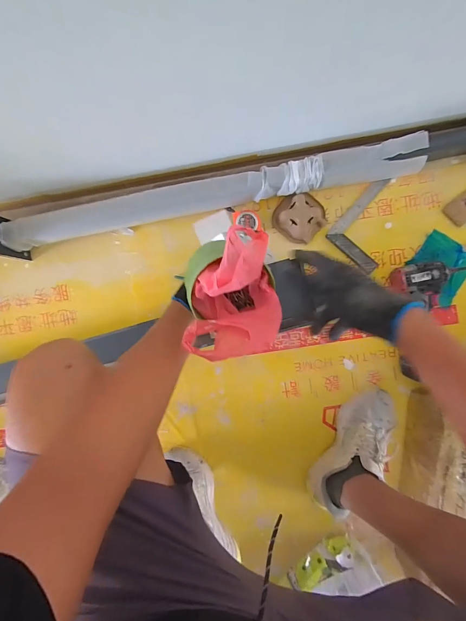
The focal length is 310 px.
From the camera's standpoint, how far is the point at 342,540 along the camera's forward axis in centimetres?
69.4

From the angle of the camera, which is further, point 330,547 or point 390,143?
point 330,547

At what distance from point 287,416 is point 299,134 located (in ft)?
3.251

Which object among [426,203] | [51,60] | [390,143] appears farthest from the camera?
[51,60]

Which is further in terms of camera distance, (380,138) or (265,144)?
(265,144)

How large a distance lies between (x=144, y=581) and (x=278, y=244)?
62.0 cm

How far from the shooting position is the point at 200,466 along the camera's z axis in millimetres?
712

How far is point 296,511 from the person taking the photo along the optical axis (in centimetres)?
73.2

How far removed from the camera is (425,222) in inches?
27.06

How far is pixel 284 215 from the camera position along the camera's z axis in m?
0.660

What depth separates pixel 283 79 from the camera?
3.432 ft

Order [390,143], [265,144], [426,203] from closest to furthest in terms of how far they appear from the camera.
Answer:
[390,143] < [426,203] < [265,144]

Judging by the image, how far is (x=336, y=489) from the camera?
61.5 cm

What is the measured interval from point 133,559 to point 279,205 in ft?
2.183

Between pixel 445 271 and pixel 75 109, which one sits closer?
pixel 445 271

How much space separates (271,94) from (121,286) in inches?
34.40

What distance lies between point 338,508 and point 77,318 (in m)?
0.703

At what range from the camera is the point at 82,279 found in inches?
28.40

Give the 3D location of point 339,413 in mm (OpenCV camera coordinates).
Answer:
(244, 235, 704)

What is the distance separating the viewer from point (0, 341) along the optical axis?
75.8 cm

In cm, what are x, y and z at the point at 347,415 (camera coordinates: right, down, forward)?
(25.5, 23.5, 68.5)

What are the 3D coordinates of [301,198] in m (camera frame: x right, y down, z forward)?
(0.147, -0.242, 0.664)

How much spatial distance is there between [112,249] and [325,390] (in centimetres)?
58.9
